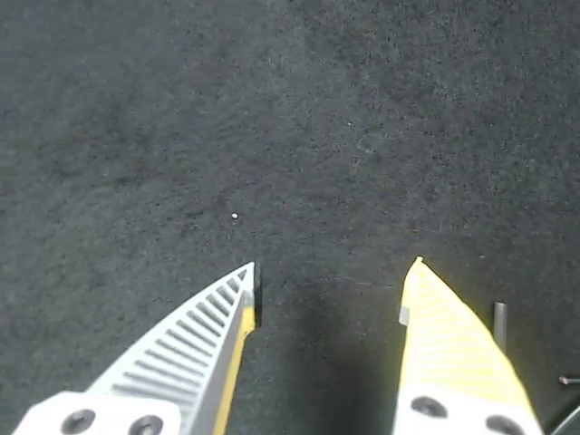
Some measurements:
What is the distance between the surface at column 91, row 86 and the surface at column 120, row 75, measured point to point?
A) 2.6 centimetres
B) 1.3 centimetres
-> B) 1.3 centimetres
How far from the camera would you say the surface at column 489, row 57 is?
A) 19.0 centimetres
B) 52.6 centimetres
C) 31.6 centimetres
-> A) 19.0 centimetres
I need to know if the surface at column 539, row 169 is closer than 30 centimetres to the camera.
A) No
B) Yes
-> B) Yes
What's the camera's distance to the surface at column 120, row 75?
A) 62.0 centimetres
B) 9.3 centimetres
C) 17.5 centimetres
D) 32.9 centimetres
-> C) 17.5 centimetres
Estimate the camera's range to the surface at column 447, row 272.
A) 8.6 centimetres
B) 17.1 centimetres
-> B) 17.1 centimetres
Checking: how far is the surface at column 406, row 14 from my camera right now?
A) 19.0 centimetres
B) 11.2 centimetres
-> A) 19.0 centimetres
